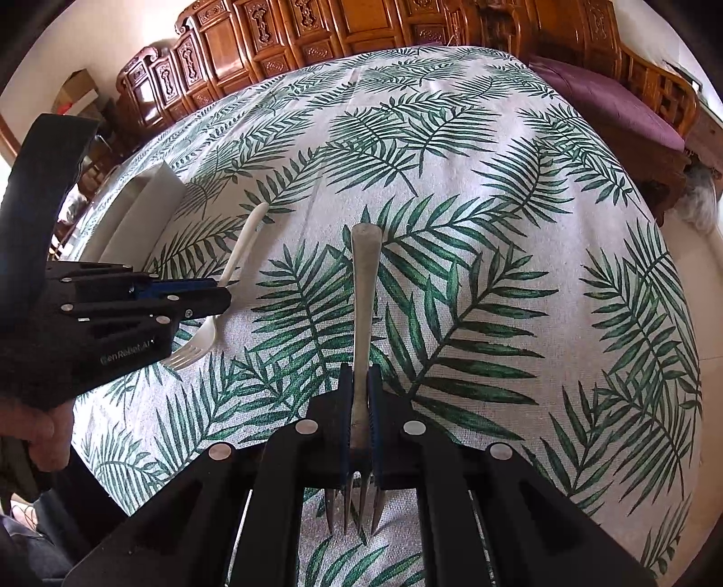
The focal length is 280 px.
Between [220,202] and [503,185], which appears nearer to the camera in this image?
[503,185]

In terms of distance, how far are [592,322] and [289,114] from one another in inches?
15.94

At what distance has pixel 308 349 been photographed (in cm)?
14.7

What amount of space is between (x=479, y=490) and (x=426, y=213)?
0.515ft

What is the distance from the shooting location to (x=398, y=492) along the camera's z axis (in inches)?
4.10

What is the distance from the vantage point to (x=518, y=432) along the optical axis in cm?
10.3

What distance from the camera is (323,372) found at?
140 mm

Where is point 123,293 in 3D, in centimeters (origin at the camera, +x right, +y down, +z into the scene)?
(-14.5, -0.7, 12.4)

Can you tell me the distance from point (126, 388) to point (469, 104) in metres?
0.441

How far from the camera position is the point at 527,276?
0.443 feet

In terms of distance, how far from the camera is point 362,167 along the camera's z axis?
209mm

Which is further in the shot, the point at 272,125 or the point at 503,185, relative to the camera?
the point at 272,125

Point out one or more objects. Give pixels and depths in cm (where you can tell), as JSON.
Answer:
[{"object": "tray", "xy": [149, 211], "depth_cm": 23.2}, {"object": "metal fork", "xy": [363, 289]}, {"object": "white fork", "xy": [225, 280], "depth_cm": 18.4}]

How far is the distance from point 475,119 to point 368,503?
12.48 inches

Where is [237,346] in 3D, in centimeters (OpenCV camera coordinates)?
(-7.6, 2.6, 15.9)

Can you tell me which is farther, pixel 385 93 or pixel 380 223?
pixel 385 93

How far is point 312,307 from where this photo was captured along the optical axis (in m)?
0.159

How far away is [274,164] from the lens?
24.8cm
